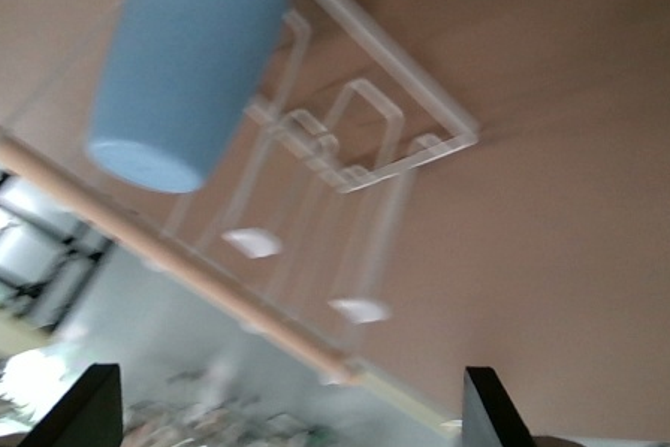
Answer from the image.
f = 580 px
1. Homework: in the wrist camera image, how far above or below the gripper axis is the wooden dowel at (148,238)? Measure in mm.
up 11 millimeters
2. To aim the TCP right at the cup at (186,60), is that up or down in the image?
up
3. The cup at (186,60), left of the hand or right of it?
left
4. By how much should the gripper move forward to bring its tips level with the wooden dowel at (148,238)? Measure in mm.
126 millimeters
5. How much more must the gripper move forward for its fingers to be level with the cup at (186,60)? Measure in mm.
90 millimeters
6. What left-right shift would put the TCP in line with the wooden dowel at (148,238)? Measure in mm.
left 81 millimeters
